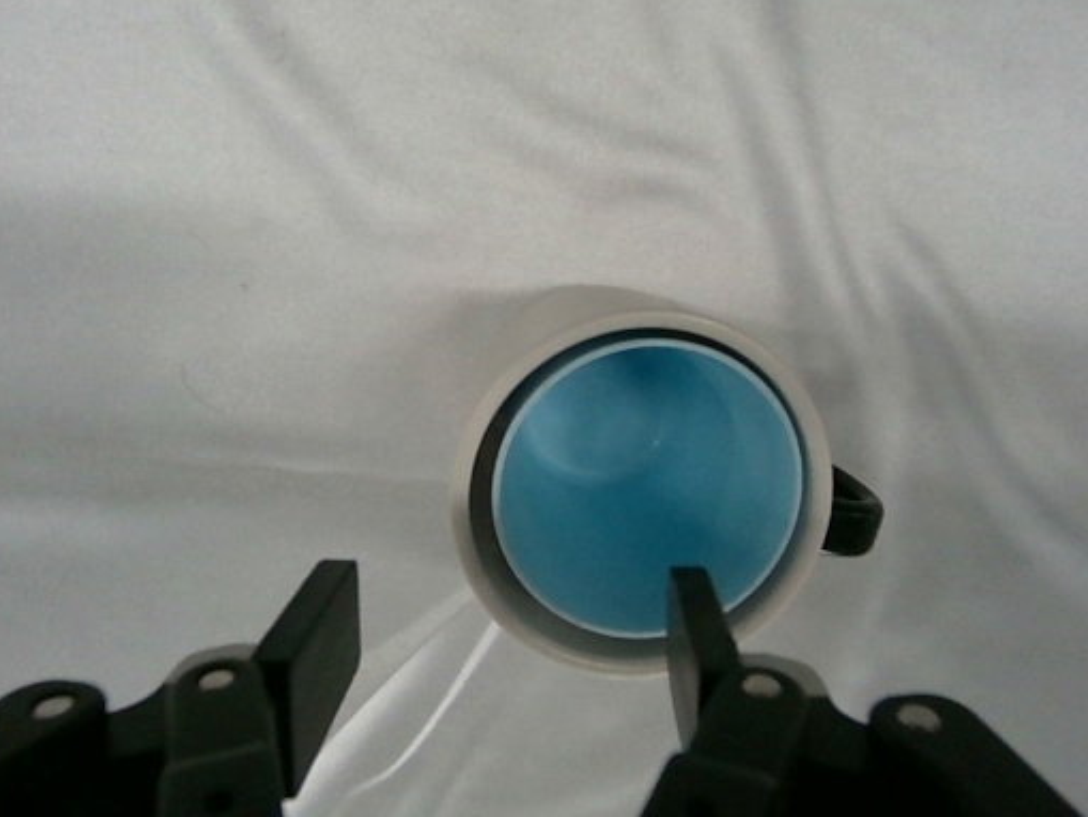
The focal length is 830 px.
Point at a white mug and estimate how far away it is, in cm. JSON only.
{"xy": [514, 599], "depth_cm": 19.4}
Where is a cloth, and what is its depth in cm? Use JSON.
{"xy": [300, 110], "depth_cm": 25.8}
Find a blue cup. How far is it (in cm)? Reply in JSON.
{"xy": [657, 475], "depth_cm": 26.2}
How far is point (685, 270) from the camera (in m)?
0.278
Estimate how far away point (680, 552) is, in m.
0.234
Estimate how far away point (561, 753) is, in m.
0.299
